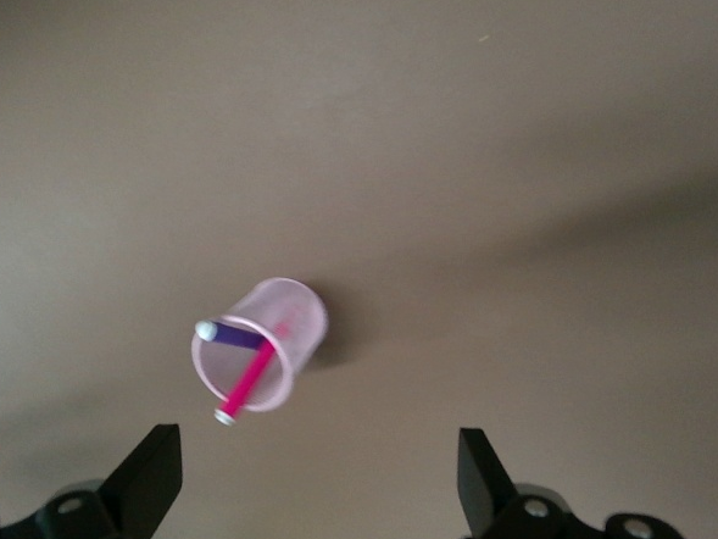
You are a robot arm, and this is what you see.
**Question:** Now determine: point (289, 488) or point (485, 474), which is farther from the camera? Return JSON.
**Answer:** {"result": "point (289, 488)"}

**Question:** distance from camera to point (359, 340), in m? Return JSON.
**Answer:** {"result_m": 0.465}

**Question:** Where along the depth axis is point (484, 214), counting from the camera, in m? Return JSON.
**Answer:** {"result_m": 0.389}

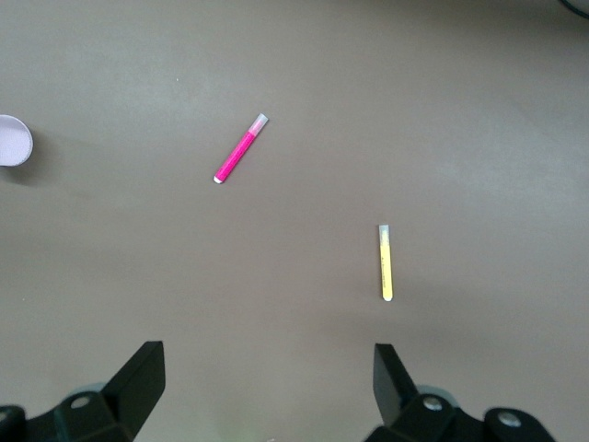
**Question:** distance from camera to point (265, 169), in m? Return JSON.
**Answer:** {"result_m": 0.592}

**Question:** Where along the depth axis is point (275, 29), counting from the camera, in m? Return JSON.
**Answer:** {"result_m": 0.561}

